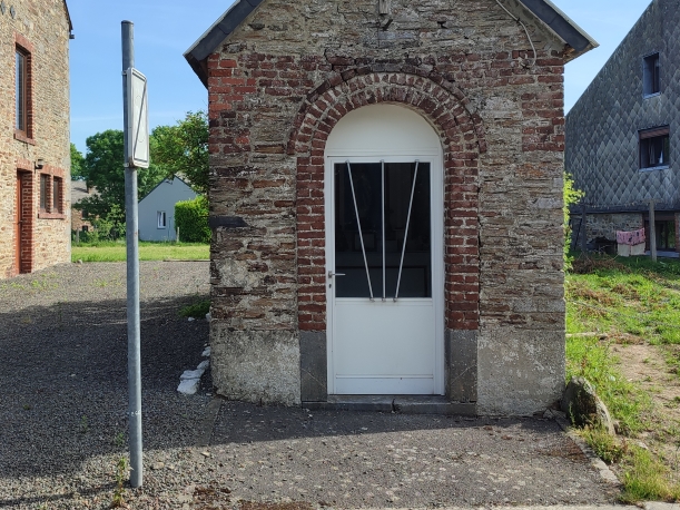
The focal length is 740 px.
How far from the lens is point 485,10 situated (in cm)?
690

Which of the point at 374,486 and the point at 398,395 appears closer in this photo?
the point at 374,486

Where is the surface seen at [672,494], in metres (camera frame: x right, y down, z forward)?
(2.23, 1.60, 5.36)

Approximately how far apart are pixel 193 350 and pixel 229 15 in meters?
4.14

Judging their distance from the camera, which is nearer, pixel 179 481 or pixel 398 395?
pixel 179 481

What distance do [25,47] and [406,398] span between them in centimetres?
1381

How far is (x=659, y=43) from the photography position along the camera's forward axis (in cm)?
2301

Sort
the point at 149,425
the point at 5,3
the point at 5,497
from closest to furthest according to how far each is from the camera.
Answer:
the point at 5,497, the point at 149,425, the point at 5,3

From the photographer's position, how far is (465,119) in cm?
684

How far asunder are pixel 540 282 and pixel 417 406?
62.8 inches

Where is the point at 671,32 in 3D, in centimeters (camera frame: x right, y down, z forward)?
(977, -660, 2241)

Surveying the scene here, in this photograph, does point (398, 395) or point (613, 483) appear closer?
point (613, 483)

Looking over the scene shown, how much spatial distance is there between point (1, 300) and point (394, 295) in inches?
322

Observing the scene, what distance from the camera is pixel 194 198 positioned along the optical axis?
4848cm

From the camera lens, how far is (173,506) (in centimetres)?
485

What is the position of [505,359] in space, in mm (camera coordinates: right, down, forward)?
(1498, 937, 7011)

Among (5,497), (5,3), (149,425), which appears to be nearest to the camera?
(5,497)

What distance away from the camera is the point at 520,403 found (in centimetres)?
704

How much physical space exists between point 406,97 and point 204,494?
3.86 meters

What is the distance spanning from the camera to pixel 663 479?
5.55 meters

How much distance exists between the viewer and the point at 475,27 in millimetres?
6907

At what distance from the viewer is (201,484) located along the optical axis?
5.19m

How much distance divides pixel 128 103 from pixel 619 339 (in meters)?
7.98
